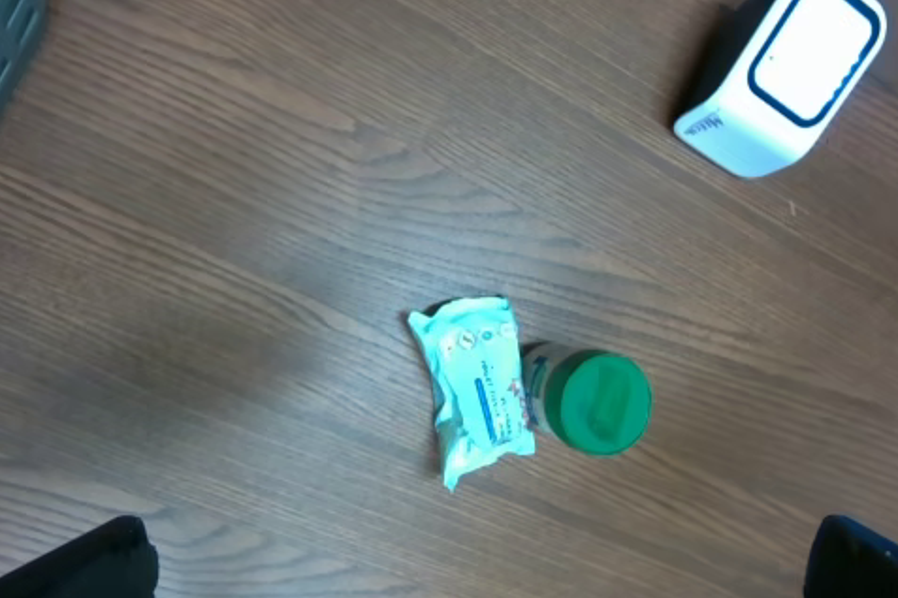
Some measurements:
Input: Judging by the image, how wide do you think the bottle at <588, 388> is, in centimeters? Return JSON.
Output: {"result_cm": 8.1}
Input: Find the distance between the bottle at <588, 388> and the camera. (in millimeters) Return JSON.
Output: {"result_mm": 381}
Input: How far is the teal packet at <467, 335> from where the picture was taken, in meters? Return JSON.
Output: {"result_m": 0.423}
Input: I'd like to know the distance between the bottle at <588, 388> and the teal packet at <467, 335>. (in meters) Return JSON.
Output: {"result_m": 0.091}
